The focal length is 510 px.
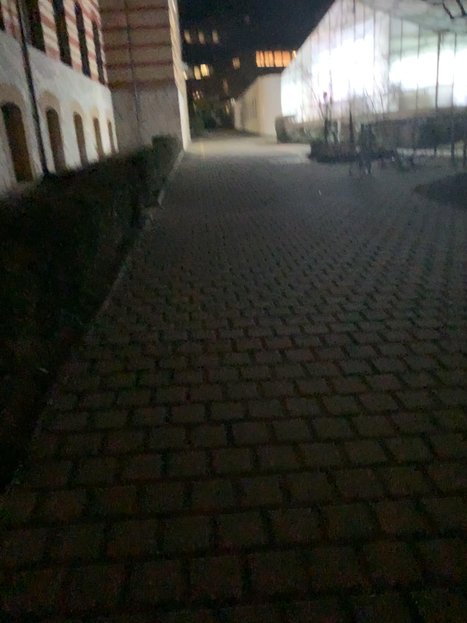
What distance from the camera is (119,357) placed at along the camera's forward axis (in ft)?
10.8

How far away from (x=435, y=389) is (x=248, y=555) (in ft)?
4.88

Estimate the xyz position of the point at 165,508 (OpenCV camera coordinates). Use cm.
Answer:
(-26, 79, 200)

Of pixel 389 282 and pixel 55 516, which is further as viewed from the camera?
pixel 389 282

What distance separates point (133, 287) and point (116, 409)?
215 cm

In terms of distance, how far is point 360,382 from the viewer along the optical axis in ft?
9.43

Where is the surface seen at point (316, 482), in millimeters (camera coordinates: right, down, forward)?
(345, 730, 2121)

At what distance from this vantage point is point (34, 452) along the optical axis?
2357 millimetres

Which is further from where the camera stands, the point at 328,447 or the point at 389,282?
the point at 389,282

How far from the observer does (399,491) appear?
2.06 meters

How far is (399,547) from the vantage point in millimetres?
1792

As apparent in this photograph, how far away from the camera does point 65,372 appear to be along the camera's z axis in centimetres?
310

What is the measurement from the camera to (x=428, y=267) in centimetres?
483

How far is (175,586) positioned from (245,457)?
708 millimetres

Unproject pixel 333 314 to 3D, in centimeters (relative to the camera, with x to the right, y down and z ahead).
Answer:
(76, 7, 387)

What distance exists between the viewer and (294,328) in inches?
143

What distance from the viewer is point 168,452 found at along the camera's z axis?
7.66 ft

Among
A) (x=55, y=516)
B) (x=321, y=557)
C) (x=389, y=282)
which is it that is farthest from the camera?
(x=389, y=282)

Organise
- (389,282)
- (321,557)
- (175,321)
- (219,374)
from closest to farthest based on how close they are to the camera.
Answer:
(321,557), (219,374), (175,321), (389,282)

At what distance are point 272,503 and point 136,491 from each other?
556 millimetres

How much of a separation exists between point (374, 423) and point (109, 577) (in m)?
1.39

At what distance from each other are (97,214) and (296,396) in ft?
9.82
